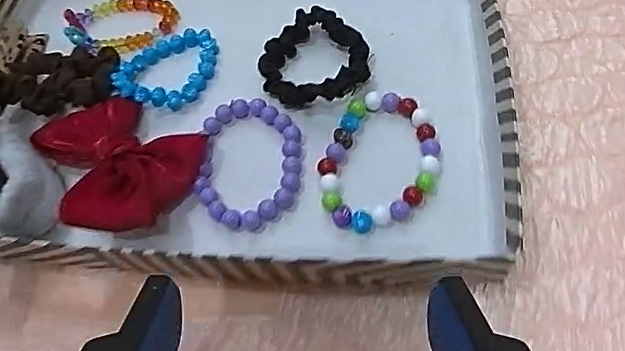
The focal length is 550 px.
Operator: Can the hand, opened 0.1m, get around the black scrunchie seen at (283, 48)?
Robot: Yes
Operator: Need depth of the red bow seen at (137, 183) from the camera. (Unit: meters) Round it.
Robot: ~0.25m
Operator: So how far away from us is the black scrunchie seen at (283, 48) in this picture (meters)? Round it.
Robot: ~0.30m
